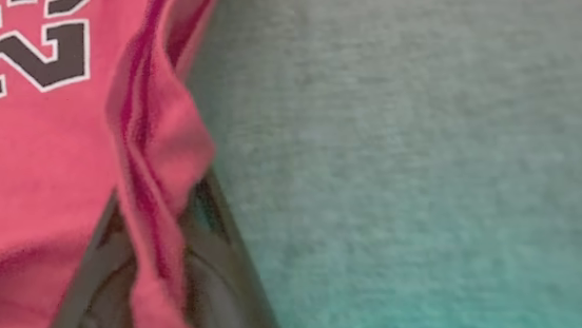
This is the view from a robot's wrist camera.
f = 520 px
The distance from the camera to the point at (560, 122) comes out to 10.0 cm.
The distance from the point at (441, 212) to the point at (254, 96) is 4.0 cm.
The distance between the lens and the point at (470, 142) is 10.0 cm.
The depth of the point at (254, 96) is 10.6 cm.
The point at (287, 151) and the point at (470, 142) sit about 3.1 cm from each other.
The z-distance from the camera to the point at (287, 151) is 10.0 cm.
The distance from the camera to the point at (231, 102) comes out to 10.6 cm.
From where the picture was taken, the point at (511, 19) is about 11.1 cm away.
